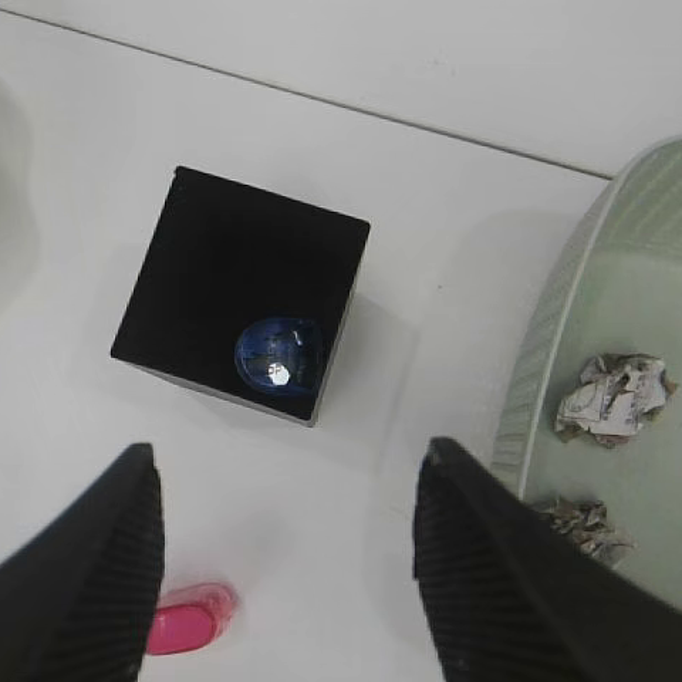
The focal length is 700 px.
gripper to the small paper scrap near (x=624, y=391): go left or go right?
right

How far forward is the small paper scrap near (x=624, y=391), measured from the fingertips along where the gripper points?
15 cm

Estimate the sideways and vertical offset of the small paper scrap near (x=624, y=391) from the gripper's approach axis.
15 cm to the right, then 8 cm down

